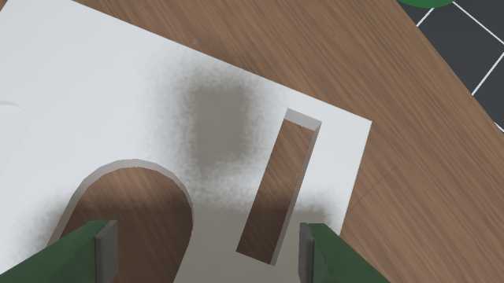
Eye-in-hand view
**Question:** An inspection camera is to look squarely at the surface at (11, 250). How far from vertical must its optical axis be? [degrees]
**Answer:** 0°

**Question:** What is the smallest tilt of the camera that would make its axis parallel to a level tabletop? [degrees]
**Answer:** 70°

